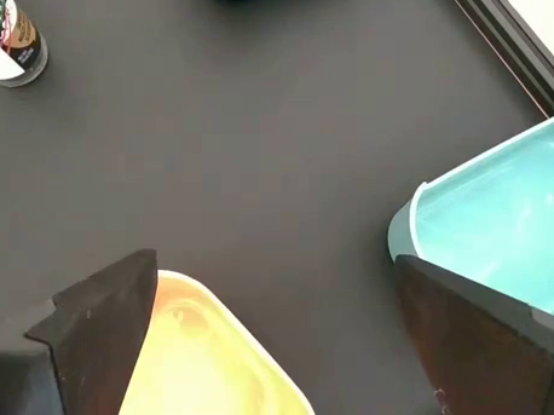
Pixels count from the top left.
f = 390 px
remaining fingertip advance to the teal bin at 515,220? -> 18.4 cm
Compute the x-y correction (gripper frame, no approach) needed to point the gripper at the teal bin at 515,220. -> 20.4 cm to the right, 6.7 cm down
